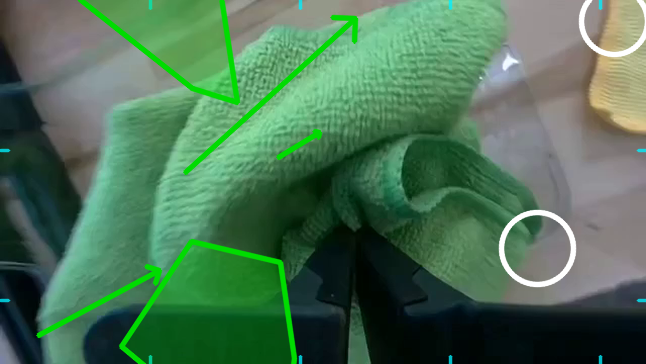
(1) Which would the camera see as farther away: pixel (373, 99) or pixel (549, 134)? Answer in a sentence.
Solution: Seen from the camera, of pixel (373, 99) and pixel (549, 134) the further one is pixel (549, 134).
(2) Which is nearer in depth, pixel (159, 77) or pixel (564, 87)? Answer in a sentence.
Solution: For pixel (159, 77) versus pixel (564, 87), closer to the camera is pixel (564, 87).
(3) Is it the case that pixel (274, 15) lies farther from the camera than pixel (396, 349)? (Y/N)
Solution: Y.
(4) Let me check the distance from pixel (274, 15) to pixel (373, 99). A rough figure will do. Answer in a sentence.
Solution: From pixel (274, 15) to pixel (373, 99) it is 0.13 m.
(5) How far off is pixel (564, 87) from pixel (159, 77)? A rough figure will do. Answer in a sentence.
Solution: The distance separating pixel (159, 77) and pixel (564, 87) is roughly 0.23 m.
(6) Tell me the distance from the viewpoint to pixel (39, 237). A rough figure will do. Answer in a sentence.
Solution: The camera is separated from pixel (39, 237) by 0.20 m.
